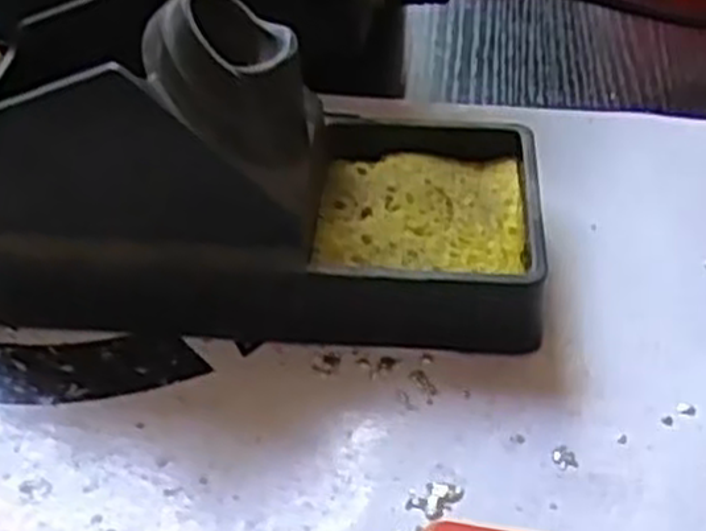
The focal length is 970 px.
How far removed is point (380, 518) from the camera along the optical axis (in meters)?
0.214

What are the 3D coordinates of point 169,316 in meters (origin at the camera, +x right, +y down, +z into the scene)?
(-0.048, 0.013, 0.256)

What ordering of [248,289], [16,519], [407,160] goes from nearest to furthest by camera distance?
[16,519] < [248,289] < [407,160]

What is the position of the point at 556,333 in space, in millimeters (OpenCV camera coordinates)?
(54, 18, 258)

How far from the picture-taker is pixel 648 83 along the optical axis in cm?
35.2

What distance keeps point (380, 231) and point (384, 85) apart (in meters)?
0.095

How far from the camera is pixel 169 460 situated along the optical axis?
0.743 feet

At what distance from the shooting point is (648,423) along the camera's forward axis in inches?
9.27

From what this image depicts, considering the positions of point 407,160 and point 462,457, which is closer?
point 462,457

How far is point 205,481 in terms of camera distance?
0.729ft

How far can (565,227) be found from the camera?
0.290 metres

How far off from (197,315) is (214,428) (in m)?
0.034

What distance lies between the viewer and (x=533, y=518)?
215 mm

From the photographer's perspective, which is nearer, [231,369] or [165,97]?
[165,97]

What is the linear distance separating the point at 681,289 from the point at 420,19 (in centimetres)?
16.1

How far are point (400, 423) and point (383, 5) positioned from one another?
6.66 inches

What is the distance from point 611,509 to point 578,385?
37mm

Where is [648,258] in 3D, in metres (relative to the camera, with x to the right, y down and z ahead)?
(0.085, -0.002, 0.280)

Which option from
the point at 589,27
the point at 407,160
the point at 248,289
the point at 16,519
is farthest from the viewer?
the point at 589,27

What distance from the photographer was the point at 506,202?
267mm

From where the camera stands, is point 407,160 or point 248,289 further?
point 407,160

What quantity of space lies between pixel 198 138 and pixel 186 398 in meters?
0.065

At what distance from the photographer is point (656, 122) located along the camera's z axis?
326 mm
